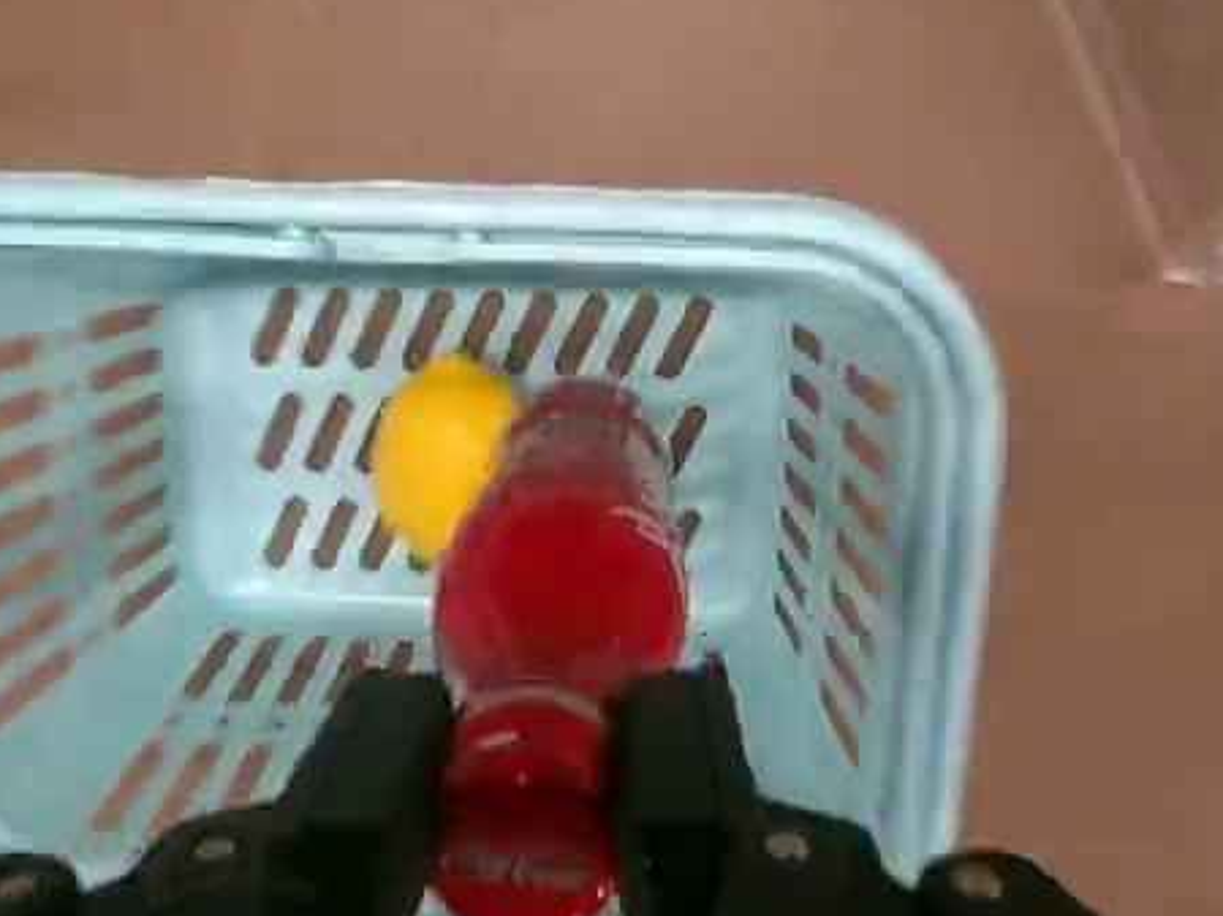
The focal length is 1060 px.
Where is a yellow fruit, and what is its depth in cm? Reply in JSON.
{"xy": [441, 449], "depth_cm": 40.1}
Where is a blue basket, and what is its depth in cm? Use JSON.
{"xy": [351, 216], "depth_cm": 26.3}
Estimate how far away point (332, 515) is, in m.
0.470
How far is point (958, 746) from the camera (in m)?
0.294
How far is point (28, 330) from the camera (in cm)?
34.5
